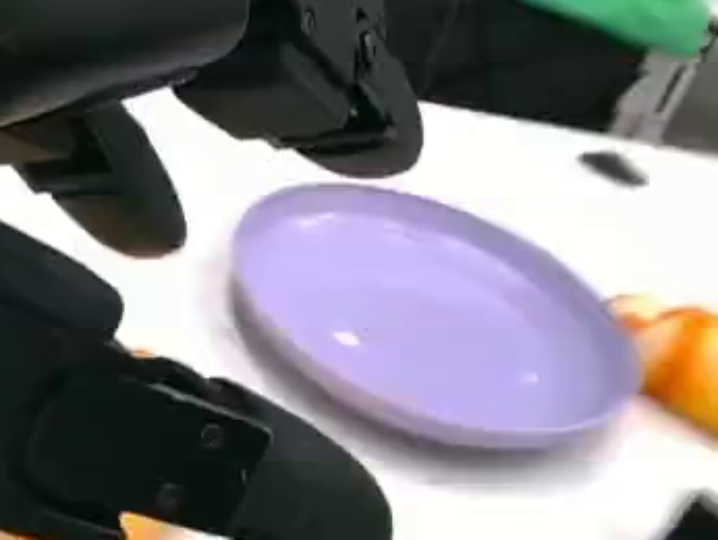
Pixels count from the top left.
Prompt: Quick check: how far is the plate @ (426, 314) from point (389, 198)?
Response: The Euclidean distance from the plate @ (426, 314) to point (389, 198) measures 8.5 centimetres.

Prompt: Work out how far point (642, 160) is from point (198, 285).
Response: A straight line from point (642, 160) to point (198, 285) would be 50.6 centimetres long.

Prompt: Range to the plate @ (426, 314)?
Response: In camera coordinates, the plate @ (426, 314) has a depth of 42.6 centimetres.

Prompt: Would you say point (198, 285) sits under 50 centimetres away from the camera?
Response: Yes.

